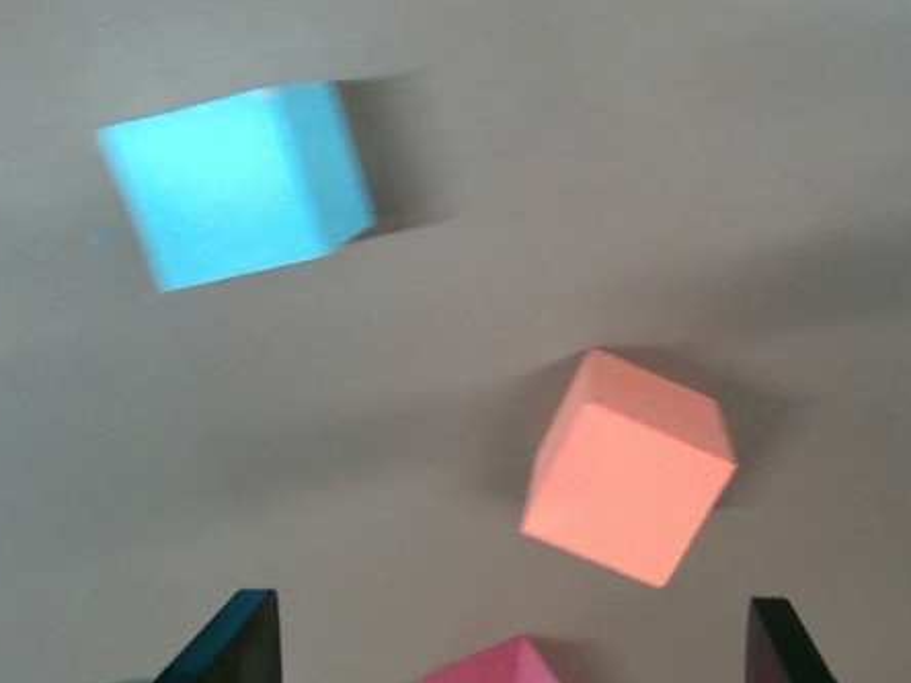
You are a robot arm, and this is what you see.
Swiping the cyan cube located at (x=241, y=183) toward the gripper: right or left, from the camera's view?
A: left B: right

B

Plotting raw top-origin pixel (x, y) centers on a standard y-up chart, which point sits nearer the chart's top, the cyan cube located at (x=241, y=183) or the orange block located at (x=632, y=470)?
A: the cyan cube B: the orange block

B

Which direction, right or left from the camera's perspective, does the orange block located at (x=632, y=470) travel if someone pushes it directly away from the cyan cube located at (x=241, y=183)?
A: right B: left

A

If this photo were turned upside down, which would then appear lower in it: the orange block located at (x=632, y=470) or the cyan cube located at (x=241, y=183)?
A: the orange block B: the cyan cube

B

